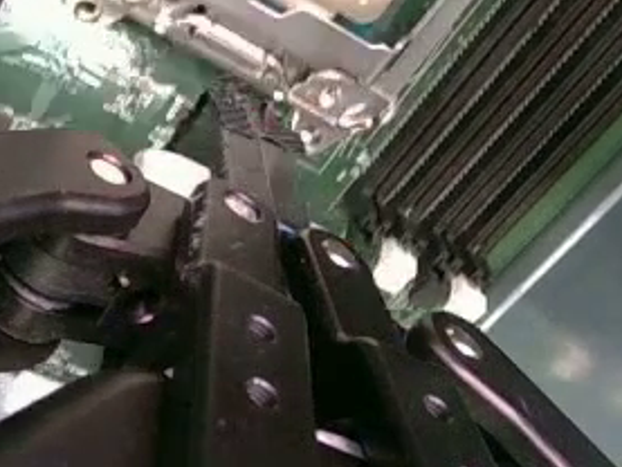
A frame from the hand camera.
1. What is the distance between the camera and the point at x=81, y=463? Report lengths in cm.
7.2 centimetres.
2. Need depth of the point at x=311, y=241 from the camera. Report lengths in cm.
13.4 centimetres.
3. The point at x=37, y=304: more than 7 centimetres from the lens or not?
Yes.
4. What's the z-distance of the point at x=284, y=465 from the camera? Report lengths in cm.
7.6 centimetres.
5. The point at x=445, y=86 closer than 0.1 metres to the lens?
No.
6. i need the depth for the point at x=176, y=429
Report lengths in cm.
7.7 centimetres.
